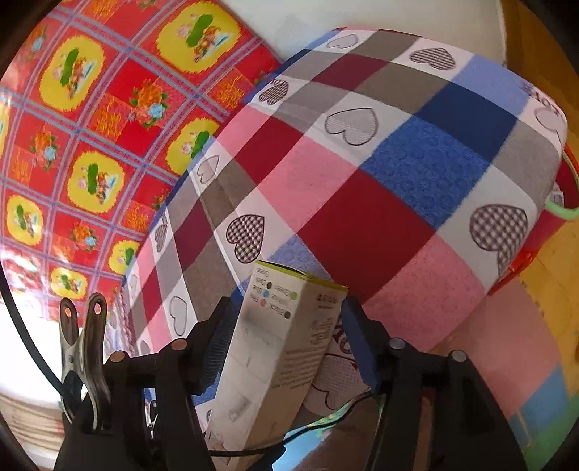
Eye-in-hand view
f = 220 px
### how far away is pixel x=227, y=371 from the camera in this shot
Round it. Spell it out.
ten centimetres

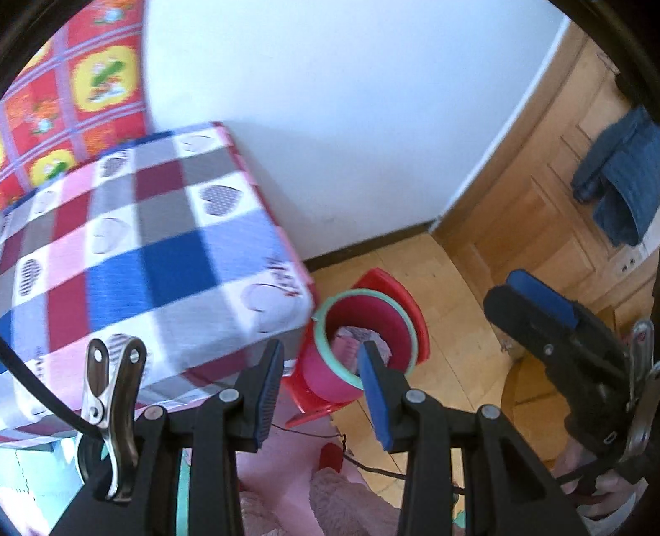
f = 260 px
### how far away is pixel x=299, y=85 from the camera in this shot
Round it. Spell it out.
forty-two centimetres

